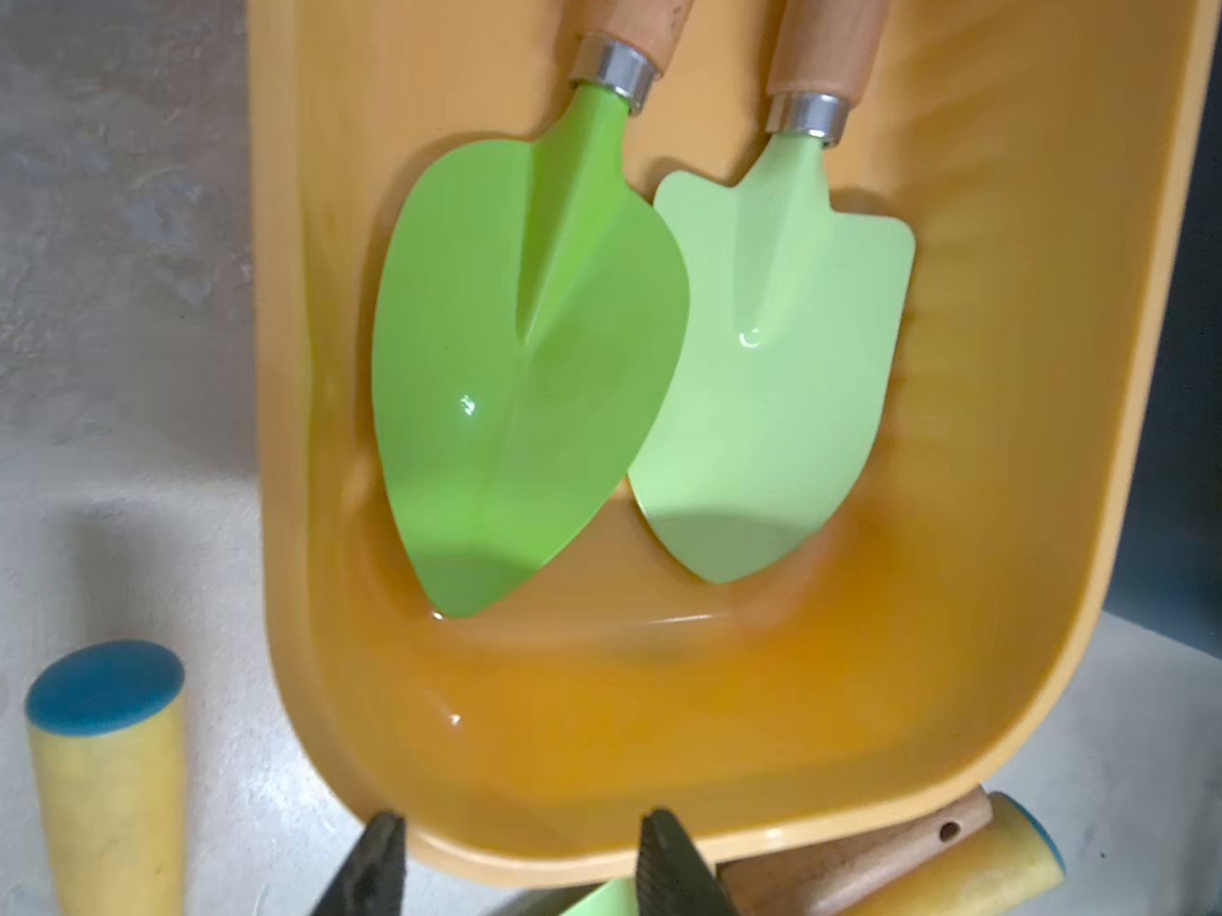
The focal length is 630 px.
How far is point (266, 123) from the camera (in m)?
0.077
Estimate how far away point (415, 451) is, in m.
0.134
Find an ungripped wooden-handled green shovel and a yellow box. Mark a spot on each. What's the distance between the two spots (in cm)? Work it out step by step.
Ungripped wooden-handled green shovel: pixel (531, 282), depth ≈ 13.5 cm
Yellow box: pixel (804, 702), depth ≈ 15.1 cm
Offset in the image plane ≈ 11.1 cm
Depth offset = 15.1 - 13.5 = 1.6 cm
Distance = √(offset in the image plane² + depth offset²) = √(11.1² + 1.6²) = 11.2 cm
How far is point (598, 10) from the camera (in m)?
0.129
